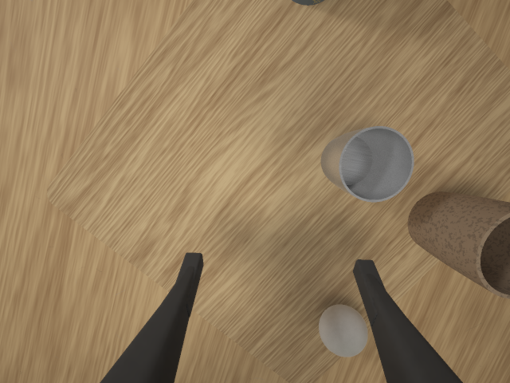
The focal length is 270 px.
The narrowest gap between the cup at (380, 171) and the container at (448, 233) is 0.05 m.
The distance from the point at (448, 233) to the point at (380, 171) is 0.06 m.
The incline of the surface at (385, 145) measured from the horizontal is 87 deg.
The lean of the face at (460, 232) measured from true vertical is 1 deg.
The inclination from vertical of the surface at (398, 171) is 1 deg.
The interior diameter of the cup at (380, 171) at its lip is 0.05 m.
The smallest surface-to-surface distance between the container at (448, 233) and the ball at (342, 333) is 0.08 m.
